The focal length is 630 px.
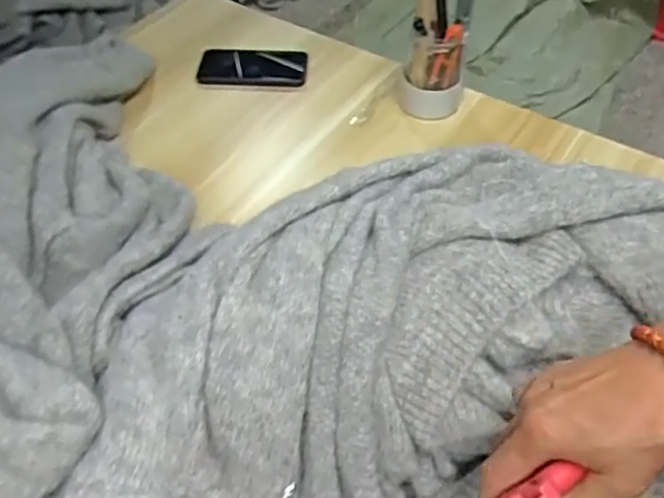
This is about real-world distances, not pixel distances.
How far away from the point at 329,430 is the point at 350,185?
21.1cm

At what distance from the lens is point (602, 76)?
2.015m

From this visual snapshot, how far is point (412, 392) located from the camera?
1.497 feet

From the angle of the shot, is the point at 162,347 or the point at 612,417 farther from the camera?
the point at 162,347

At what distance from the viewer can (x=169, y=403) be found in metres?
0.450

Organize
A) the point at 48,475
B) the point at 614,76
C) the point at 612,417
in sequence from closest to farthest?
the point at 612,417 → the point at 48,475 → the point at 614,76

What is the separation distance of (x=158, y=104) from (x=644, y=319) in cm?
64.7

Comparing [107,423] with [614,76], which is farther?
[614,76]

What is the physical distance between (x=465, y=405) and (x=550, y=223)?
16.9 centimetres

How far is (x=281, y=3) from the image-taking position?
90.12 inches

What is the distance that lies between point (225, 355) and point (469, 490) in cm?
20.4

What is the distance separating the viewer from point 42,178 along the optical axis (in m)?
0.645

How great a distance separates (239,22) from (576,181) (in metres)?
0.643

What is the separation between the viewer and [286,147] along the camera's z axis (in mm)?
823

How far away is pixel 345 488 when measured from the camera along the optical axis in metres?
0.456

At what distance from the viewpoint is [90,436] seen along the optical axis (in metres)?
0.465

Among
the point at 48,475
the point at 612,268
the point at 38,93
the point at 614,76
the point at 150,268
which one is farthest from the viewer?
the point at 614,76

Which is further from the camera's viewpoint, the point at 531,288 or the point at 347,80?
the point at 347,80

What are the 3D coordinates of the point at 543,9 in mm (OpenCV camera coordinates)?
(728, -826, 2171)

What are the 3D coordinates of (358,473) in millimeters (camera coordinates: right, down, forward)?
(19, 160, 451)

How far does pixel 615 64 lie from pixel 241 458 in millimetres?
2017

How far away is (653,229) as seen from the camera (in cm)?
51.9

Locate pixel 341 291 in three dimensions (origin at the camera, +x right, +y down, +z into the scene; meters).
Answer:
(0.007, 0.031, 0.458)
